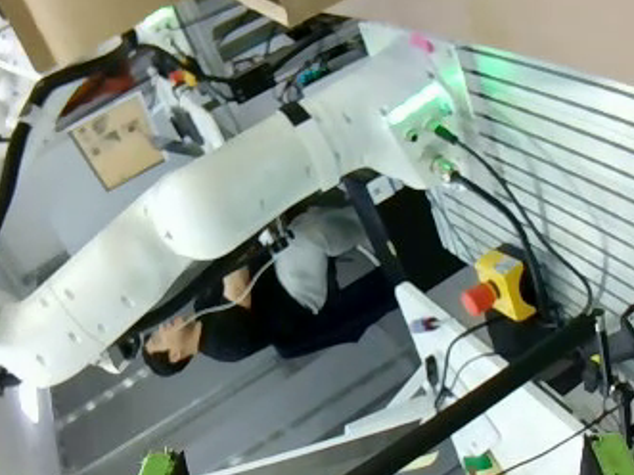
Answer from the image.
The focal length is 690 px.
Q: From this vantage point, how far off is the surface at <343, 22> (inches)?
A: 105.6 inches
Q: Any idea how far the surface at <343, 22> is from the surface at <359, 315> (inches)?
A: 53.1 inches
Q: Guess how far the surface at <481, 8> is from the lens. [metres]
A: 0.449 metres
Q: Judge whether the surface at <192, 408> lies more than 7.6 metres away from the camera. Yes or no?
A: no
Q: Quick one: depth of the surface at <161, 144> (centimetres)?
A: 330.5 centimetres
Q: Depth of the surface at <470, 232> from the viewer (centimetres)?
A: 104.0 centimetres
